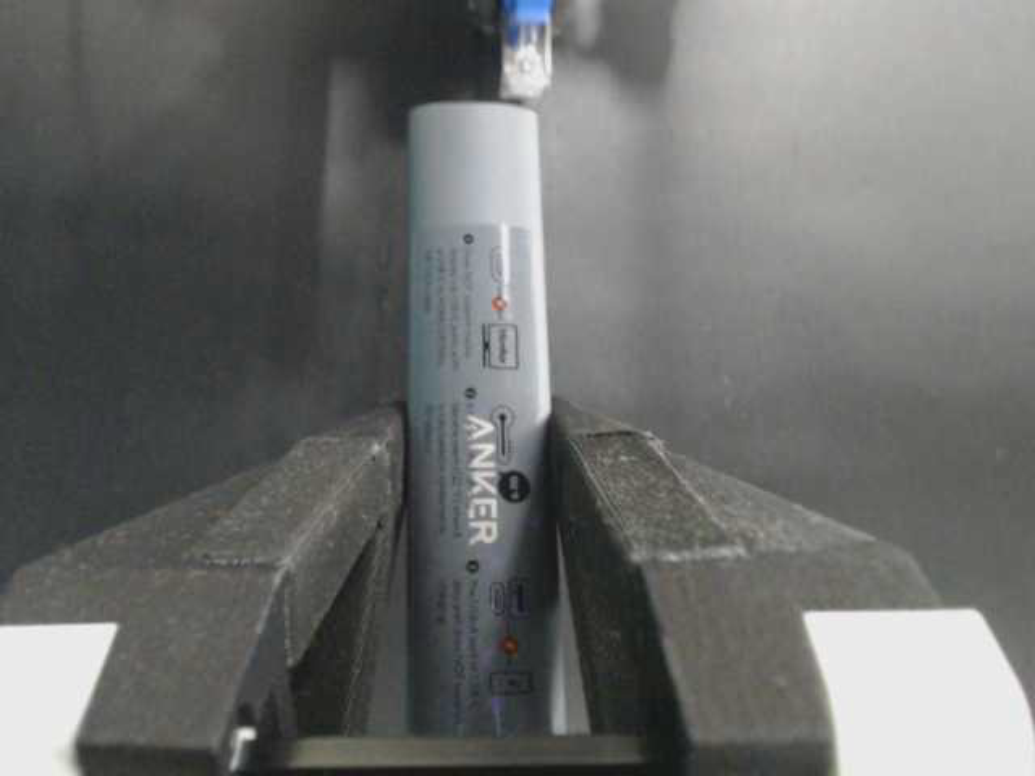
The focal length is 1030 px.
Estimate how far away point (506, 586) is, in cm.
14.7
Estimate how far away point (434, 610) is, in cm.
14.7
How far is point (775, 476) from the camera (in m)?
0.257
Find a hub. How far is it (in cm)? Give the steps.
Position in the image: (481, 421)
Endpoints: (407, 419), (548, 418)
Size in pixels = √((548 − 407)² + (419 − 418)²) = 141 px
Actual size ≈ 2.1 cm
Distance from the camera = focal length × actual size / size in pixels = 1030 × 2.1 / 141 = 15.3 cm
